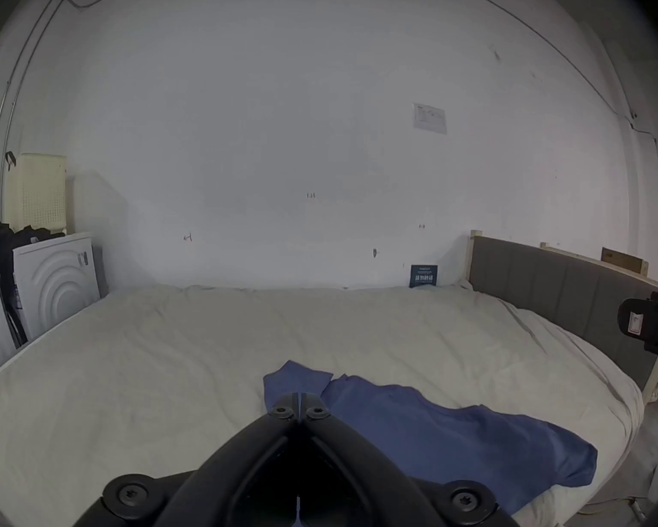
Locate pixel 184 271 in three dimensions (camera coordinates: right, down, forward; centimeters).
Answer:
(-76.5, 3.0, 115.1)

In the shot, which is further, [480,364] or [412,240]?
[412,240]

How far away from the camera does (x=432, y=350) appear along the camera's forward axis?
0.617 metres

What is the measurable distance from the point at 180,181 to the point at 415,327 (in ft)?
4.161

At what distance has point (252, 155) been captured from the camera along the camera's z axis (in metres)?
1.107

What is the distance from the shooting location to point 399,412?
393mm

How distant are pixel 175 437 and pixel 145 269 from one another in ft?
3.846

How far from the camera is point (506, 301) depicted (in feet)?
3.127

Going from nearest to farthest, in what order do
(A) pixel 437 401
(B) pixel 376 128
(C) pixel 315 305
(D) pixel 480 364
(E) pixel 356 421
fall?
(E) pixel 356 421
(A) pixel 437 401
(D) pixel 480 364
(C) pixel 315 305
(B) pixel 376 128

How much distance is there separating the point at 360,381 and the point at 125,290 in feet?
3.941

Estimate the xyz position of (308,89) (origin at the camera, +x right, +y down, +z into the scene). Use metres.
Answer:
(-0.079, -0.915, 1.078)

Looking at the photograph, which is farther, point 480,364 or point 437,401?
point 480,364

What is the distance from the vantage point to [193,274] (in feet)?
3.807

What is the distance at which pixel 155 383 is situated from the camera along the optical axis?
0.390m

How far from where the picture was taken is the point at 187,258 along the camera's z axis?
3.750ft

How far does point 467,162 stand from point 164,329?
1706mm

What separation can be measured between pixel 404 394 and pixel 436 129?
4.503 ft

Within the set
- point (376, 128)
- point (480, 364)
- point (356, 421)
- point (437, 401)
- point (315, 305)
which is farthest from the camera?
point (376, 128)

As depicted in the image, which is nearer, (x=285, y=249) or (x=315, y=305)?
(x=315, y=305)

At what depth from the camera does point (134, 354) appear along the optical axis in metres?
0.467

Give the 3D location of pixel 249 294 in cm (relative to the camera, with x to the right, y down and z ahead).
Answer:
(-35.4, 13.4, 103.9)

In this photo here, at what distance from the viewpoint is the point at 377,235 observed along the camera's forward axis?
1.267m
